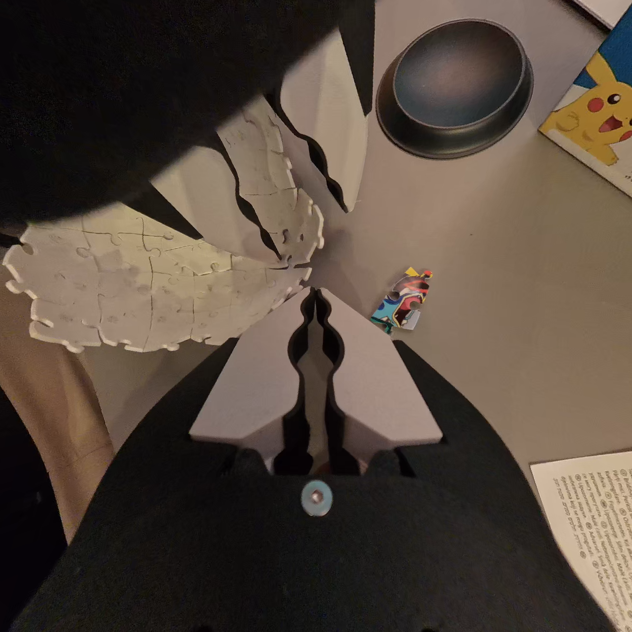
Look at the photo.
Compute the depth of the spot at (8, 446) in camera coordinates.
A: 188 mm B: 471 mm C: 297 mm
A: 188 mm
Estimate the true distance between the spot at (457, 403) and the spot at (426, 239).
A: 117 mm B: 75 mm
A: 117 mm
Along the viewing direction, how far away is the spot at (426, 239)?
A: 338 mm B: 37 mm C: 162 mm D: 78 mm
C: 162 mm
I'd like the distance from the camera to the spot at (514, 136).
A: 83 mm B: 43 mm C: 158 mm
C: 158 mm
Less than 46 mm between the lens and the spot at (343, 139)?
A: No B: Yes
A: No
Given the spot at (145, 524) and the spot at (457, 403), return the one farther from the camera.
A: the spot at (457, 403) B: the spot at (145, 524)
A: the spot at (457, 403)
